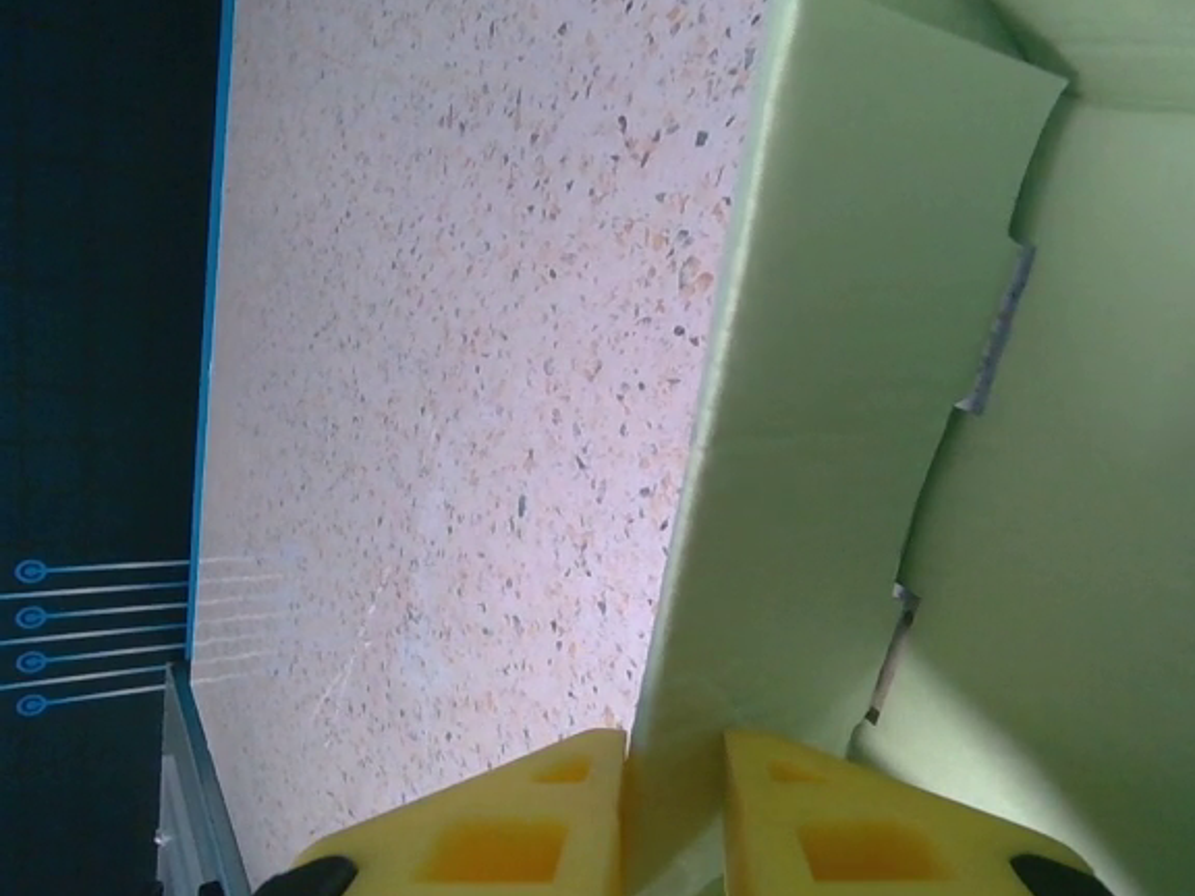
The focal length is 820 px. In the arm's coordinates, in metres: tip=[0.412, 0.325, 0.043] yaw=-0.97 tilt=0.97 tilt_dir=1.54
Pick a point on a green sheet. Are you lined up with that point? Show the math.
Green sheet: pixel (897, 129)
Spot straight below the gripper: (679, 770)
Error right in the picture ≈ 0.031 m
Error up in the picture ≈ 0.063 m
Picture right, in the arm's axes = (cos(yaw), sin(yaw)) = (cos(-0.97), sin(-0.97)) = (0.565, -0.825)
Picture up, in the arm's axes = (-sin(yaw), cos(yaw)) = (0.825, 0.565)
Move = error right × picture right + error up × picture up = 0.031 × (0.565, -0.825) + 0.063 × (0.825, 0.565) = (0.069, 0.010) m
Target = tip + move = (0.412, 0.325) + (0.069, 0.010) = (0.481, 0.335) m
Distance to move = √(0.069² + 0.010²) = 0.070 m
Lined up (within 0.02 m)? 0.070 ≥ 0.02, so no
